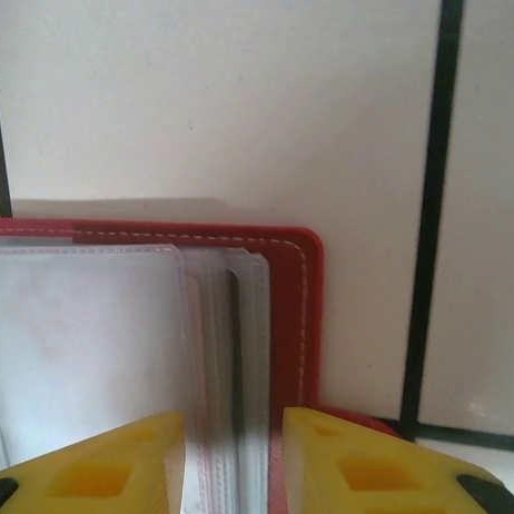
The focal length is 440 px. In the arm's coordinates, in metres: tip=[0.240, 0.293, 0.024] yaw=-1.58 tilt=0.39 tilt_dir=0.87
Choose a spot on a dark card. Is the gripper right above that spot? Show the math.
Dark card: pixel (236, 334)
Going straight down, the gripper lands at: (240, 420)
Offset right in the picture ≈ 0.000 m
Offset up in the picture ≈ 0.020 m
Picture right, in the arm's axes = (cos(yaw), sin(yaw)) = (cos(-1.58), sin(-1.58)) = (-0.009, -1.000)
Picture up, in the arm's axes = (-sin(yaw), cos(yaw)) = (1.000, -0.009)
Move = offset right × picture right + offset up × picture up = 0.000 × (-0.009, -1.000) + 0.020 × (1.000, -0.009) = (0.020, 0.000) m
Goal = tip + move = (0.240, 0.293) + (0.020, 0.000) = (0.260, 0.293) m
Distance to move = √(0.020² + 0.000²) = 0.02000 m
Lined up (within 0.02 m)? 0.02000 ≥ 0.02, so no
